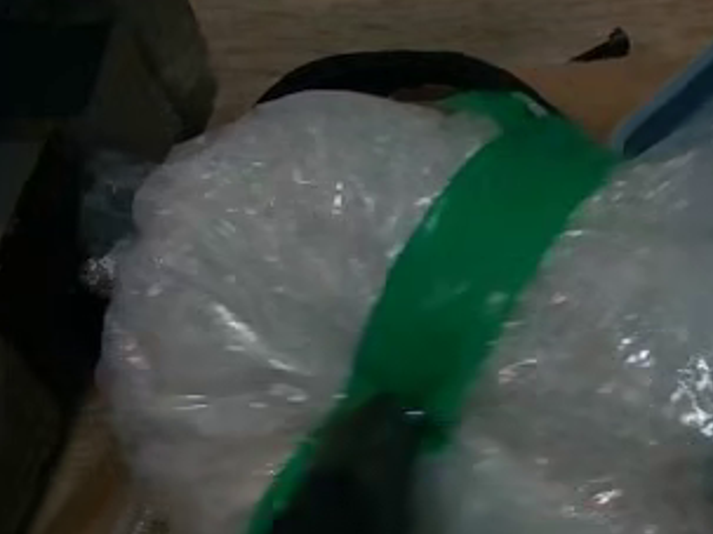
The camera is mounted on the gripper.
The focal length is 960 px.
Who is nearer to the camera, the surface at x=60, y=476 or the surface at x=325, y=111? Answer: surface at x=325, y=111
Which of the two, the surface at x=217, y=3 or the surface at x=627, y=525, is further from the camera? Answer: surface at x=217, y=3
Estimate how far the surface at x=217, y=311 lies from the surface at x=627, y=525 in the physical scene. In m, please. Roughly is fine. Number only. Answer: 0.05
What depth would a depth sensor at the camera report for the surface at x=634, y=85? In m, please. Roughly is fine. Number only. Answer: 0.20
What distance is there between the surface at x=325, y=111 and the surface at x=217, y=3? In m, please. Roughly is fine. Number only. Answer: 0.16
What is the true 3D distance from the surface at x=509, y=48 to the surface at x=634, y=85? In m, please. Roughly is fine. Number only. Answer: 0.03
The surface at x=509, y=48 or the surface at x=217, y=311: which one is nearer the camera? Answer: surface at x=217, y=311
